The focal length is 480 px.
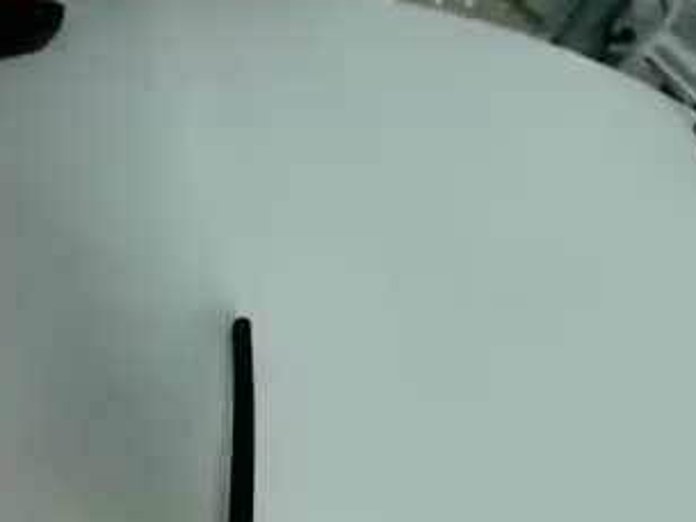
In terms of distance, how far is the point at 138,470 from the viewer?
0.117m

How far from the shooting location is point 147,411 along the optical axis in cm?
12.9

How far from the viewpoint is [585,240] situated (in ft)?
0.831

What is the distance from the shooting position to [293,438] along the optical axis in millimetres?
138

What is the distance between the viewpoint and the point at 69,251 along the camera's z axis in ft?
0.510

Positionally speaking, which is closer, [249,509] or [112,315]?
[249,509]

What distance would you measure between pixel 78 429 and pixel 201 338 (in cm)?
5.0

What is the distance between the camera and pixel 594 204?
0.283 m

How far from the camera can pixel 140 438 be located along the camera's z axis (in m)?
0.123

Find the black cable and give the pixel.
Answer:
(238, 422)

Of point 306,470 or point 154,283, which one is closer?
point 306,470

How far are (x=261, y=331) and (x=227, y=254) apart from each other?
0.034 meters

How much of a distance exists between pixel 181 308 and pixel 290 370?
42 mm

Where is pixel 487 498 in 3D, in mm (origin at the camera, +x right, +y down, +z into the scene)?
(51, 76, 145)

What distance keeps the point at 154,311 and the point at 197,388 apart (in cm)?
3.2

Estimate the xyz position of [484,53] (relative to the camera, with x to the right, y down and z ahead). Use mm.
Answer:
(128, -181, 387)

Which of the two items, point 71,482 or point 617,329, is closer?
point 71,482

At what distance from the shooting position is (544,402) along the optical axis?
17.6 centimetres
